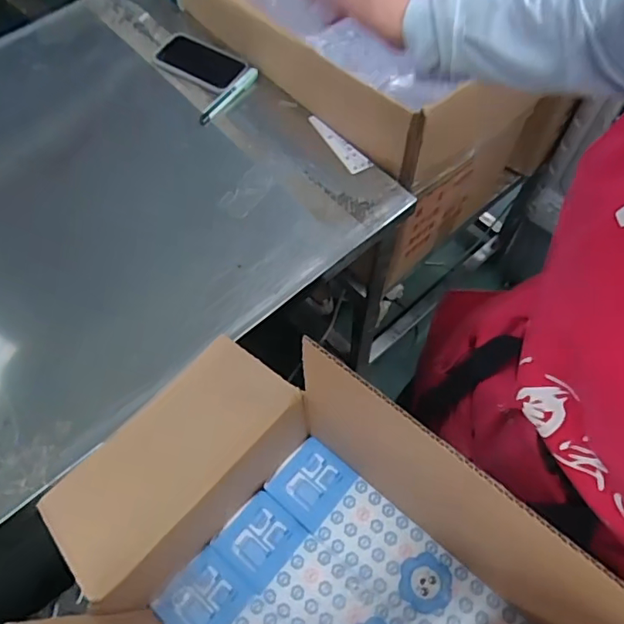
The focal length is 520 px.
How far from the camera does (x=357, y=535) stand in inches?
23.48

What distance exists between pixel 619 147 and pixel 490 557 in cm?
42.6

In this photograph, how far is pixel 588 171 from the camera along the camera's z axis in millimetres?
275

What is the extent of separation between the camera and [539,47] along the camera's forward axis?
0.419m

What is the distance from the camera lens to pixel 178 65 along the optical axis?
80.1 centimetres

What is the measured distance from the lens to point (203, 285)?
66.7 cm

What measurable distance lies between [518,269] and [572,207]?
1.328m

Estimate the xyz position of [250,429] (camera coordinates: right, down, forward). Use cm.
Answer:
(-6.1, 11.6, 51.4)

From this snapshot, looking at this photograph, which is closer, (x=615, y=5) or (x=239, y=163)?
(x=615, y=5)

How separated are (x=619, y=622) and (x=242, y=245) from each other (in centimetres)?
53.4

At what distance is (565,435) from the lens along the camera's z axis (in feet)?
1.044

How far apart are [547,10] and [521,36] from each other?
0.97 inches

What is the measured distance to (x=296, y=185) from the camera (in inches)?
28.13

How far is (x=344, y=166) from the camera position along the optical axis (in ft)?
2.411

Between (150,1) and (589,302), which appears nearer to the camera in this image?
(589,302)

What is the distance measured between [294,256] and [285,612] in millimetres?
411

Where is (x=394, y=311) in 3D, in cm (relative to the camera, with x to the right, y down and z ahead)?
(25.5, -0.1, 160.2)

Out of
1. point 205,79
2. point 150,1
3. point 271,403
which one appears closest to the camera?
point 271,403

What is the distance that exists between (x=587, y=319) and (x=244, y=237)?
48.0 cm

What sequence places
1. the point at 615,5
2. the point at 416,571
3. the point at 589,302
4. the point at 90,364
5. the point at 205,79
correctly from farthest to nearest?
the point at 205,79
the point at 90,364
the point at 416,571
the point at 615,5
the point at 589,302

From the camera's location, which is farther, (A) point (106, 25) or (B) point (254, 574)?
(A) point (106, 25)

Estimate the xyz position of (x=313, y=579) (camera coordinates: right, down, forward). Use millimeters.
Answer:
(2, 299, 578)

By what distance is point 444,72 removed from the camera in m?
0.485
